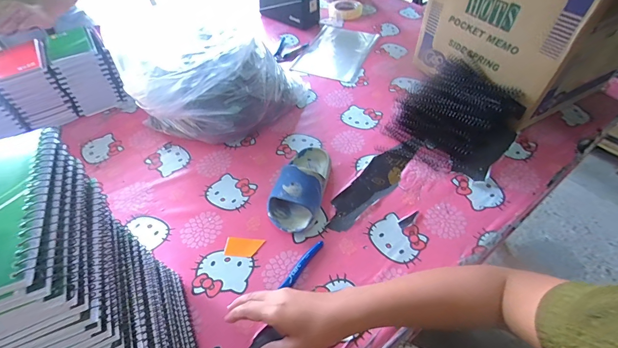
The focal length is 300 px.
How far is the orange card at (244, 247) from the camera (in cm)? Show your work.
Edge pixels: (225, 243), (262, 246)
Real size ~ 5.6 cm
Size in pixels = sqrt((262 - 225)**2 + (246 - 243)**2) = 37 px
Distance from the camera = focal length * real size / size in pixels = 300 * 5.6 / 37 = 45.4 cm
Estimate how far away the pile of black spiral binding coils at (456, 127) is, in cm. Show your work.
Edge pixels: (408, 92), (508, 149)
Real size ~ 22.1 cm
Size in pixels = sqrt((508 - 408)**2 + (149 - 92)**2) = 115 px
Distance from the camera = focal length * real size / size in pixels = 300 * 22.1 / 115 = 57.7 cm
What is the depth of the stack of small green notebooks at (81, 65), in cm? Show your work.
Edge pixels: (64, 31), (104, 110)
Real size ~ 20.0 cm
Size in pixels = sqrt((104 - 64)**2 + (110 - 31)**2) = 89 px
Distance from the camera = focal length * real size / size in pixels = 300 * 20.0 / 89 = 67.4 cm
